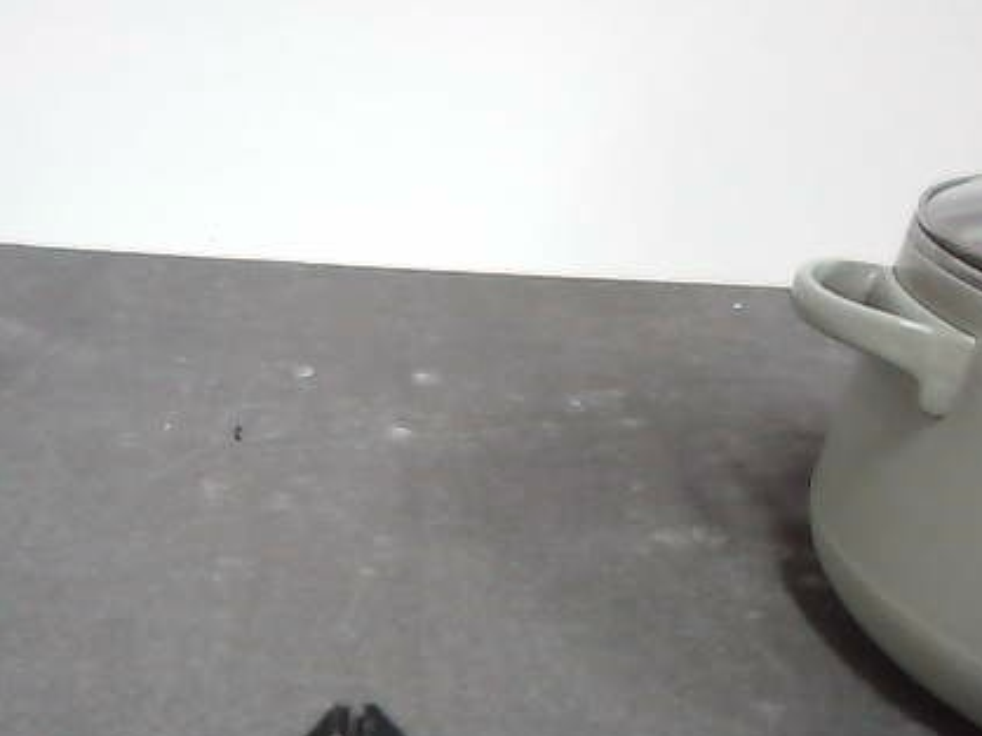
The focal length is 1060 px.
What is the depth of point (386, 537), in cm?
42.3
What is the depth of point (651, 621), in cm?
38.4
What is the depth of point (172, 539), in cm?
41.2
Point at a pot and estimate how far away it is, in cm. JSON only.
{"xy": [957, 511], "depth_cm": 31.1}
